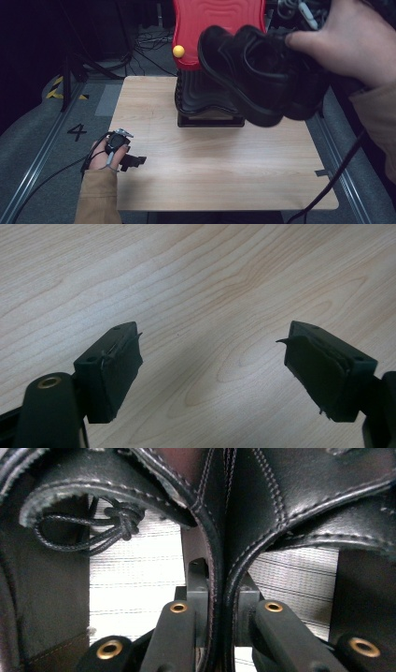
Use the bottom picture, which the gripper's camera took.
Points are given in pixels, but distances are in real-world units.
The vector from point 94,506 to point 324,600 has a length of two hundred eighty-seven millimetres.
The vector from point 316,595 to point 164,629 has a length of two hundred thirty-one millimetres.
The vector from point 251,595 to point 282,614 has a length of thirteen millimetres.
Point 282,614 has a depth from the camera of seventy-one millimetres.
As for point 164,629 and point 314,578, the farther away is point 314,578.
